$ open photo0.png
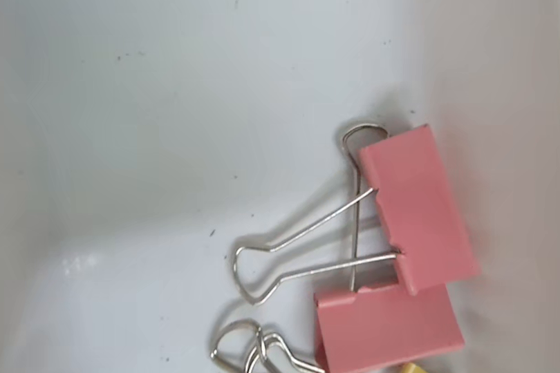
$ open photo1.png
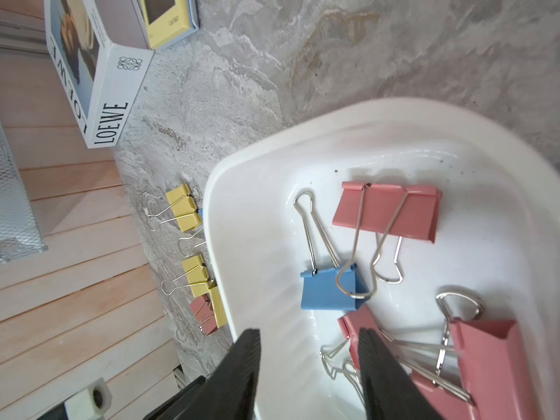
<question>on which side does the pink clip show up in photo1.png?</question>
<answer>Right.</answer>
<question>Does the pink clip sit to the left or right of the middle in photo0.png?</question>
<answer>Right.</answer>
